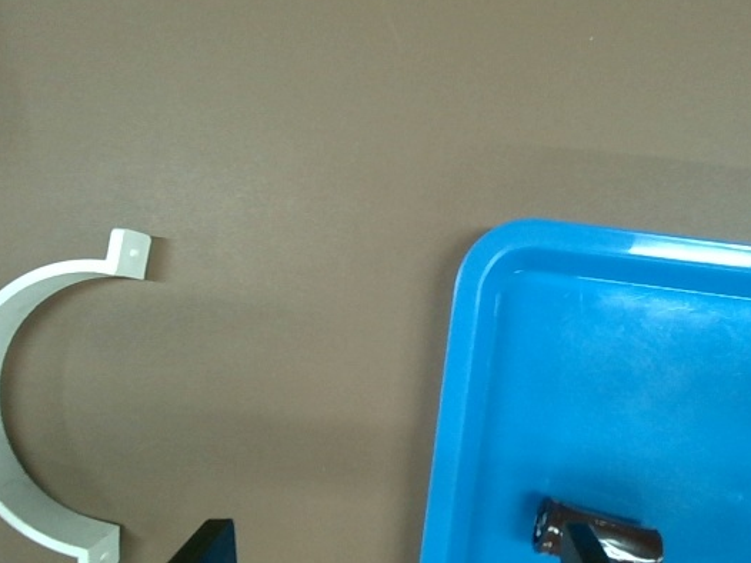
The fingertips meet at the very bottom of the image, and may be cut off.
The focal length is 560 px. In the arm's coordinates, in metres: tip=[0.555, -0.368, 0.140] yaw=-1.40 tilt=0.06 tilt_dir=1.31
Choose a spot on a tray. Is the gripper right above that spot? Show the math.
Tray: pixel (687, 386)
Going straight down, the gripper lands at: (430, 436)
Gap right in the image: about 0.140 m
Gap up in the image: about 0.027 m
Image right, in the arm's axes = (cos(yaw), sin(yaw)) = (cos(-1.40), sin(-1.40)) = (0.170, -0.985)
Image up, in the arm's axes = (-sin(yaw), cos(yaw)) = (0.985, 0.170)
Move = gap right * image right + gap up * image up = 0.140 * (0.170, -0.985) + 0.027 * (0.985, 0.170) = (0.050, -0.133) m
Target = tip + move = (0.555, -0.368) + (0.050, -0.133) = (0.605, -0.501) m
Length of the move = sqrt(0.050^2 + (-0.133)^2) = 0.142 m
Lined up (within 0.02 m)? 0.142 >= 0.02, so no
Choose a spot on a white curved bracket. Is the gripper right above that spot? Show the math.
White curved bracket: pixel (87, 539)
Going straight down, the gripper lands at: (430, 436)
Gap right in the image: about -0.195 m
Gap up in the image: about -0.056 m
Image right, in the arm's axes = (cos(yaw), sin(yaw)) = (cos(-1.40), sin(-1.40)) = (0.170, -0.985)
Image up, in the arm's axes = (-sin(yaw), cos(yaw)) = (0.985, 0.170)
Move = gap right * image right + gap up * image up = -0.195 * (0.170, -0.985) + (-0.056) * (0.985, 0.170) = (-0.088, 0.183) m
Target = tip + move = (0.555, -0.368) + (-0.088, 0.183) = (0.467, -0.185) m
Length of the move = sqrt((-0.088)^2 + 0.183^2) = 0.203 m
Lined up (within 0.02 m)? 0.203 >= 0.02, so no
